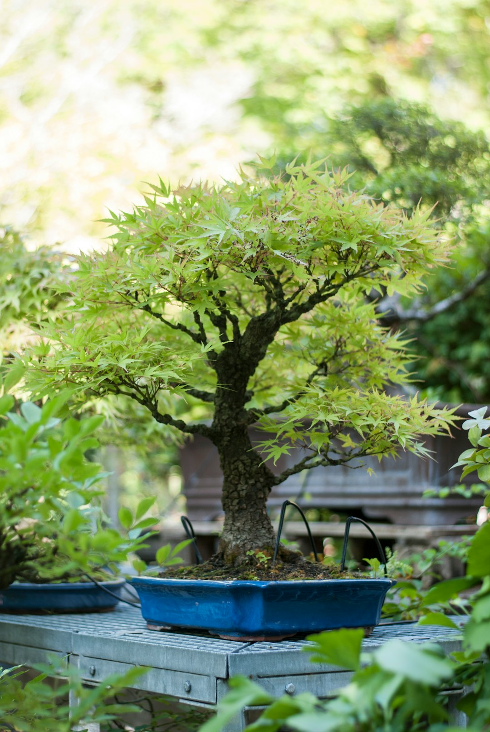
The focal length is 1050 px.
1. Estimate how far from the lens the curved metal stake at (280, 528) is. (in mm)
1723 mm.
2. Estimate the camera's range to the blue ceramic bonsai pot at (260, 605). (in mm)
1589 mm.
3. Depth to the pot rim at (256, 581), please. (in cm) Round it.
159 cm.
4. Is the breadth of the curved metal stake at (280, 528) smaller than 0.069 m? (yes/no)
Yes.
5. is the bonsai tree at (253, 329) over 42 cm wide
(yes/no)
Yes.
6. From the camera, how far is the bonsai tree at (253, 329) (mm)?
1774 mm.
